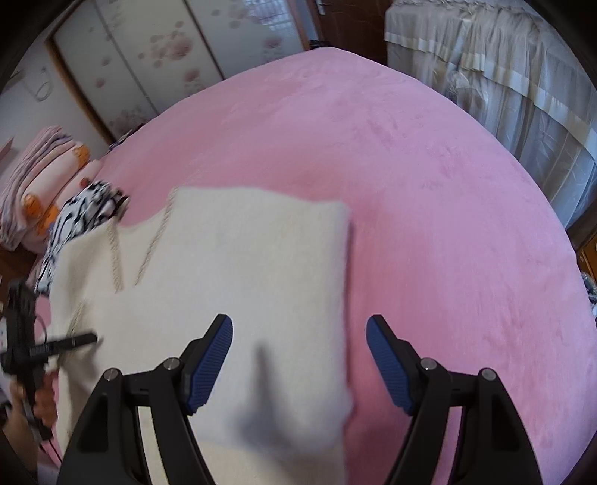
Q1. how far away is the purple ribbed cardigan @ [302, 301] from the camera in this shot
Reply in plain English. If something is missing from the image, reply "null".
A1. null

